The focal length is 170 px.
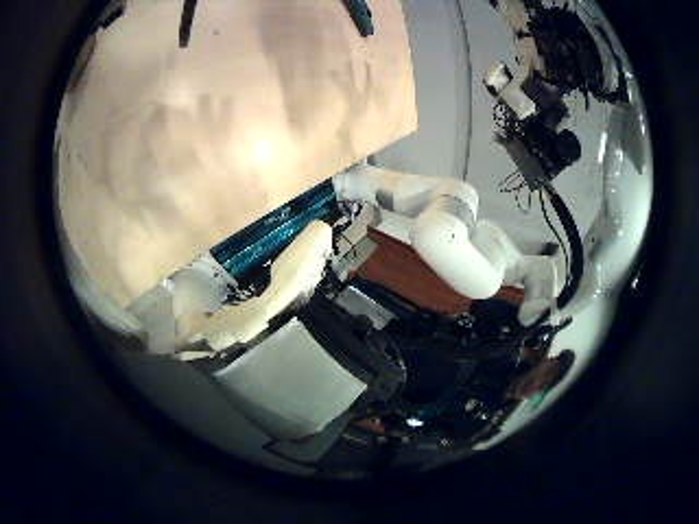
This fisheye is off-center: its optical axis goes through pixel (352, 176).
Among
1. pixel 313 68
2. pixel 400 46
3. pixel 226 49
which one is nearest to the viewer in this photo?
pixel 226 49

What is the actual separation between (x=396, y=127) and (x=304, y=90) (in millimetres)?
342

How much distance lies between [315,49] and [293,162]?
0.22 meters

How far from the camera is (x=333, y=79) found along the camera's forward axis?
0.31 metres

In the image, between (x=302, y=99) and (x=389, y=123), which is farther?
(x=389, y=123)

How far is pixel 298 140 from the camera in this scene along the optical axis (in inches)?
11.31

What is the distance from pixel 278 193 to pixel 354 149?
0.21m

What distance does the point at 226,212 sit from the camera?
216mm

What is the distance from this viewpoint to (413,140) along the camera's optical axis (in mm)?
1163

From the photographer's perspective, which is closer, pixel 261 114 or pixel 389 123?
pixel 261 114

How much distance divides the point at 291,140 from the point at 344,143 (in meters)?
0.13

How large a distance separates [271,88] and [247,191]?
169 mm

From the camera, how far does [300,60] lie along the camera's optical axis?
0.808ft

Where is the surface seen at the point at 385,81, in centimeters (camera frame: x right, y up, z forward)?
(9.6, 27.5, 43.2)

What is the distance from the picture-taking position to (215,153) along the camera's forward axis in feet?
0.63

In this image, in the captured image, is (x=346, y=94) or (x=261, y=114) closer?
(x=261, y=114)

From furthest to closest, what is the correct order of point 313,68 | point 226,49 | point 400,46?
point 400,46
point 313,68
point 226,49

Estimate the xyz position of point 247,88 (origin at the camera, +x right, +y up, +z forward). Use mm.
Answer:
(-155, 132, 202)

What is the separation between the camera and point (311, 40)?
247 millimetres

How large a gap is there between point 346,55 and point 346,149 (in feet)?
0.70

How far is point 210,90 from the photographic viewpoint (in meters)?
0.16

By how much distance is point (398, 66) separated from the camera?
1.521ft

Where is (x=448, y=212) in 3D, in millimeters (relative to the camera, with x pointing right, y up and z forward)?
(142, -53, 219)
